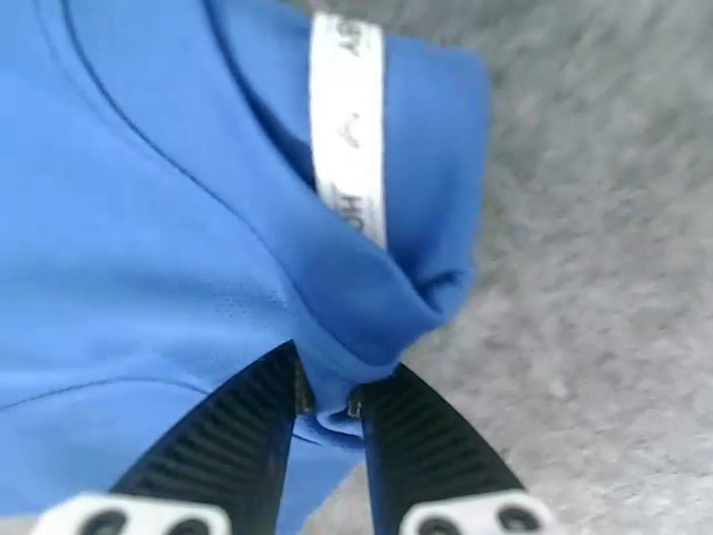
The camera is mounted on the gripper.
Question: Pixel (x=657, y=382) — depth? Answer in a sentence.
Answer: Pixel (x=657, y=382) is at a depth of 5 inches.

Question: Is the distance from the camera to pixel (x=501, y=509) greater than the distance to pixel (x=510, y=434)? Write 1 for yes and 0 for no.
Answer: 0

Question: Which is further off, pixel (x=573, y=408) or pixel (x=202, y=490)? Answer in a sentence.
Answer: In this photo, of pixel (x=573, y=408) and pixel (x=202, y=490), the more distant one is pixel (x=573, y=408).

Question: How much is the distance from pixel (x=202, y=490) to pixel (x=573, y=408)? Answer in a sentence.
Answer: Measured in 3D, the distance from pixel (x=202, y=490) to pixel (x=573, y=408) is 4 inches.

